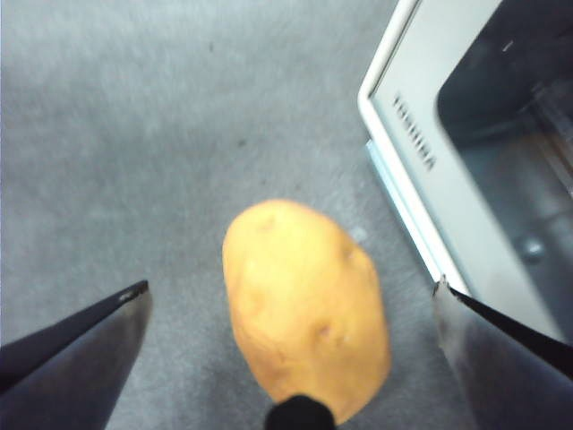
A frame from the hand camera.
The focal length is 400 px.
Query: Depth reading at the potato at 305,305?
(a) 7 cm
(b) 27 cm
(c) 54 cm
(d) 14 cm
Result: (d) 14 cm
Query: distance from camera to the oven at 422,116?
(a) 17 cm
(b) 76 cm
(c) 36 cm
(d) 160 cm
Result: (a) 17 cm
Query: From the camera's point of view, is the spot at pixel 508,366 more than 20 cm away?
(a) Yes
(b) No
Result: (b) No
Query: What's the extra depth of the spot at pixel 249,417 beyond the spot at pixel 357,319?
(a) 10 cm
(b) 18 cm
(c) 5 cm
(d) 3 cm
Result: (d) 3 cm
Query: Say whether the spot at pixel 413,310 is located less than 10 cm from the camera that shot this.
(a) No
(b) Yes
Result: (a) No
